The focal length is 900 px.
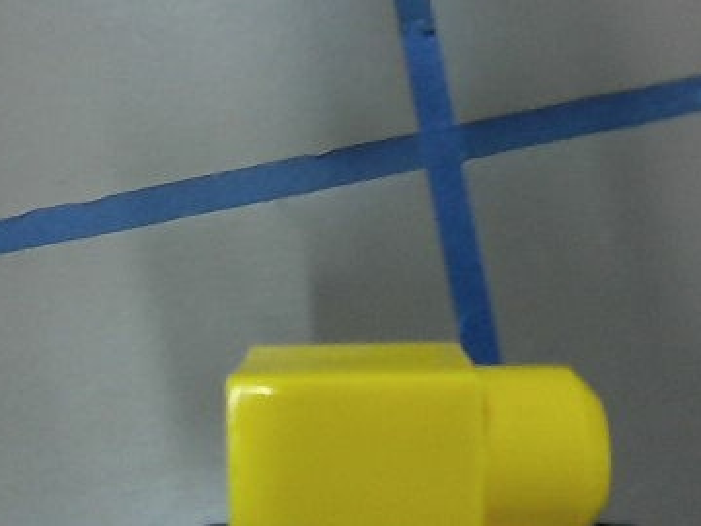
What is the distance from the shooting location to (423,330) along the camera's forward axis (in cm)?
24.1

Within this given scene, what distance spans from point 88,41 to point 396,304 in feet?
0.363

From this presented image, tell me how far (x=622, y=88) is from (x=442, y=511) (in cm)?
14.9

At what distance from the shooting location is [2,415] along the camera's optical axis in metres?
0.239

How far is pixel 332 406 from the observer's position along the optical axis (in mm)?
140

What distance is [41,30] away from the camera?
0.809 feet

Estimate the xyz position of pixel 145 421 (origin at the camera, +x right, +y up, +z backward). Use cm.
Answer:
(-5.4, -4.2, -23.9)

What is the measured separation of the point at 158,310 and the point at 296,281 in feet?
0.123

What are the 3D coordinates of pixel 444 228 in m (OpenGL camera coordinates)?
(0.025, 0.009, -0.242)

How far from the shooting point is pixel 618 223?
0.243 meters

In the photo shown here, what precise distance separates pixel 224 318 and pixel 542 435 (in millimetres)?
117

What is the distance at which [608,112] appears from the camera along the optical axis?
0.803ft

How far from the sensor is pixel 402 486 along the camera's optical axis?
14.0 cm

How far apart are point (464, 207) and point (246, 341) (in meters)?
0.069

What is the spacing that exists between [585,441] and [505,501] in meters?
0.016

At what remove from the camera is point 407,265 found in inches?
9.53

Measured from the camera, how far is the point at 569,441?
0.144 m

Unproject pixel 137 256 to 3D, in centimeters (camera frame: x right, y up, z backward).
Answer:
(-5.7, 0.2, -24.2)
